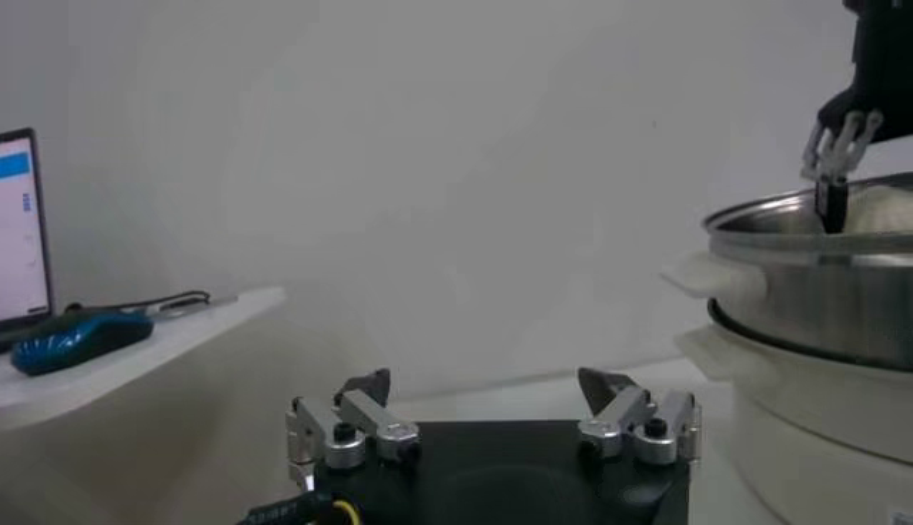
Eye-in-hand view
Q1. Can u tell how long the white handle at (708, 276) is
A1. ~2.9 inches

